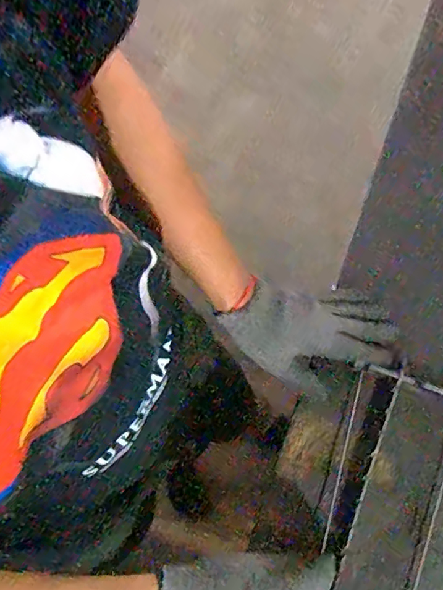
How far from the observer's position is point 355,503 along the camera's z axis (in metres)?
0.441

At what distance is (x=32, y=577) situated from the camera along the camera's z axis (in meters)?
0.358

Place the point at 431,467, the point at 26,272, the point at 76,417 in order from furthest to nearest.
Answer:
the point at 431,467 > the point at 76,417 > the point at 26,272

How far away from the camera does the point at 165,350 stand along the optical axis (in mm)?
372

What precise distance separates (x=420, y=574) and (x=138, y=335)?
0.362 m

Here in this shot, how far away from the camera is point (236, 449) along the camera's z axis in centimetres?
46.2

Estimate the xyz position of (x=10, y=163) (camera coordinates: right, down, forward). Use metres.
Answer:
(-0.082, -0.047, 0.211)

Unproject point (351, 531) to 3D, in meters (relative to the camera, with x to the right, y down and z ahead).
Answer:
(0.131, 0.240, 0.427)

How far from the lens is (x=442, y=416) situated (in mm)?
462

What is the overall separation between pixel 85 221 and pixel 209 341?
10.24 inches

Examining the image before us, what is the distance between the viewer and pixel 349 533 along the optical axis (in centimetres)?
42.5

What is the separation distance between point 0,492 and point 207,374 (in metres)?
0.249

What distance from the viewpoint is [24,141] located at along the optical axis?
215 mm

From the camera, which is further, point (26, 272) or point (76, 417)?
point (76, 417)

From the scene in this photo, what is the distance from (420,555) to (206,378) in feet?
0.929

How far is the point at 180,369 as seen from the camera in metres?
0.473

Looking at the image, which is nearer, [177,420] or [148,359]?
[148,359]

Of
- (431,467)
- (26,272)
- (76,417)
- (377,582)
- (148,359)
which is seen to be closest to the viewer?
(26,272)

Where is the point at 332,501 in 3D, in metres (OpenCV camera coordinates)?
(0.114, 0.214, 0.442)

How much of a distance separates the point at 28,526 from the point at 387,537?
0.333 meters

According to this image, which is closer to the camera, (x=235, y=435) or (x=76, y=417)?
(x=76, y=417)

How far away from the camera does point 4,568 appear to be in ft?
1.160
